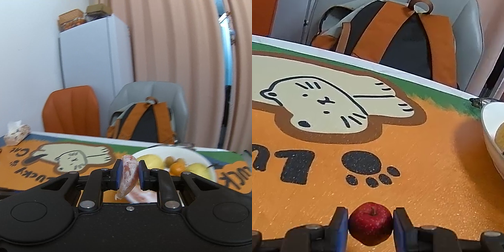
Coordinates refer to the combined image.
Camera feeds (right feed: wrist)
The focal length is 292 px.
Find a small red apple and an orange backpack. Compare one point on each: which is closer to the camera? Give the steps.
Small red apple: pixel (370, 222), depth ≈ 13.8 cm
Orange backpack: pixel (394, 33), depth ≈ 65.8 cm
Compare the depths: 13.8 < 65.8
Closer: small red apple
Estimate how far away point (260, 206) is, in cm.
19.8
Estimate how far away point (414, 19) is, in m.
0.688
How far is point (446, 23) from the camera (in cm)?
67.9
